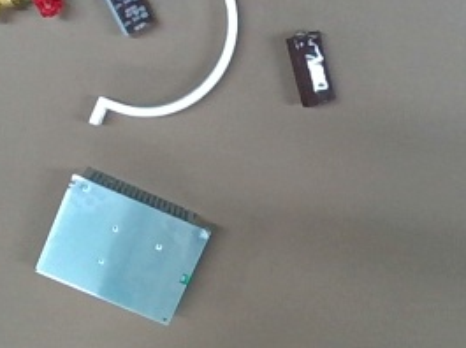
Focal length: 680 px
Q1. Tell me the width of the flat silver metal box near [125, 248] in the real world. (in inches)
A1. About 5.2 in.

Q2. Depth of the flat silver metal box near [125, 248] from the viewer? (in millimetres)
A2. About 601 mm.

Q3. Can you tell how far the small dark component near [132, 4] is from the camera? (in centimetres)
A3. About 57.5 cm.

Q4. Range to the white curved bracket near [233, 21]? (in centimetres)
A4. About 58.1 cm.

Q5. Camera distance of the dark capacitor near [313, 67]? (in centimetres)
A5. About 58.3 cm.

